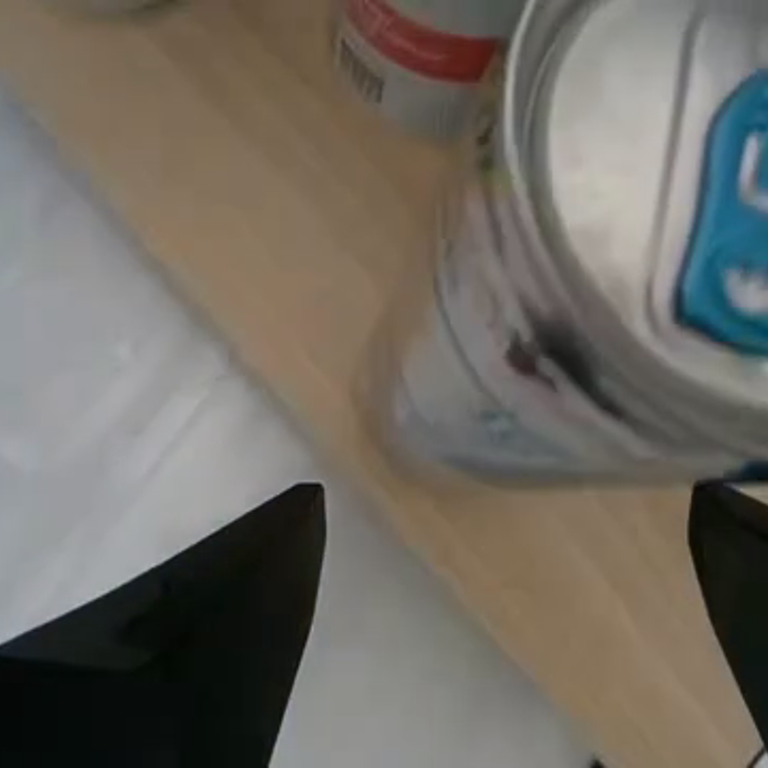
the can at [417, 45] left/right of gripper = Left
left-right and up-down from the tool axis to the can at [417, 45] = Left by 1.6 cm and up by 7.7 cm
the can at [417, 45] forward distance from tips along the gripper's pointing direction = 8.5 cm
